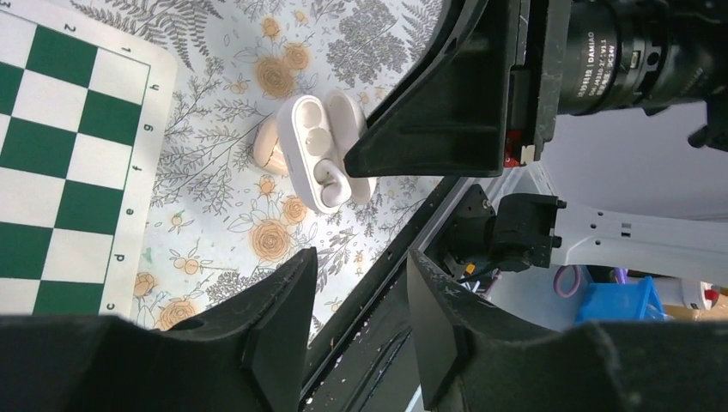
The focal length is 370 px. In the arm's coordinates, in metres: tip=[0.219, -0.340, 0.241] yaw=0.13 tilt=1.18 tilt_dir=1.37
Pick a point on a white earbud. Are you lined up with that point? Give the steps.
White earbud: at (330, 176)
Where the gripper would land if it went straight down: (202, 268)
Error right in the picture ≈ 0.015 m
Error up in the picture ≈ 0.046 m
Picture right, in the arm's axes = (cos(yaw), sin(yaw)) = (cos(0.13), sin(0.13)) = (0.992, 0.130)
Picture up, in the arm's axes = (-sin(yaw), cos(yaw)) = (-0.130, 0.992)
Move = error right * picture right + error up * picture up = 0.015 * (0.992, 0.130) + 0.046 * (-0.130, 0.992) = (0.009, 0.048) m
New position = tip + move = (0.219, -0.340) + (0.009, 0.048) = (0.228, -0.292) m
Length of the move = sqrt(0.009^2 + 0.048^2) = 0.049 m
Lined up (within 0.02 m)? 0.049 >= 0.02, so no
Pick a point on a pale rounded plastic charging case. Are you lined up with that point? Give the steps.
Pale rounded plastic charging case: at (322, 126)
Where the gripper would land if it went straight down: (202, 268)
Error right in the picture ≈ 0.007 m
Error up in the picture ≈ 0.073 m
Picture right, in the arm's axes = (cos(yaw), sin(yaw)) = (cos(0.13), sin(0.13)) = (0.992, 0.130)
Picture up, in the arm's axes = (-sin(yaw), cos(yaw)) = (-0.130, 0.992)
Move = error right * picture right + error up * picture up = 0.007 * (0.992, 0.130) + 0.073 * (-0.130, 0.992) = (-0.003, 0.073) m
New position = tip + move = (0.219, -0.340) + (-0.003, 0.073) = (0.216, -0.267) m
Length of the move = sqrt((-0.003)^2 + 0.073^2) = 0.073 m
Lined up (within 0.02 m)? 0.073 >= 0.02, so no
